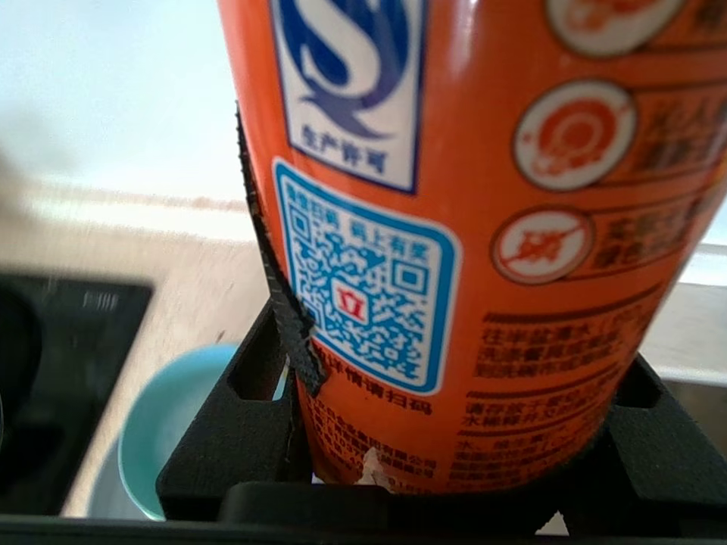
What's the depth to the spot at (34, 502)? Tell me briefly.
About 33.9 centimetres.
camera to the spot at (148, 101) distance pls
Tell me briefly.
36.4 centimetres, roughly.
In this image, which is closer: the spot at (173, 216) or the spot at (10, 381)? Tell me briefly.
the spot at (10, 381)
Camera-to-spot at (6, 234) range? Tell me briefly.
Roughly 48.0 centimetres from the viewpoint.
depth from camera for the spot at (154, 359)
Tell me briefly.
It's 41.1 centimetres away.
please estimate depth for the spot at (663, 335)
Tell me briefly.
About 40.0 centimetres from the camera.
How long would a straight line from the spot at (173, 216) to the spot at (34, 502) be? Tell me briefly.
roughly 24.5 centimetres
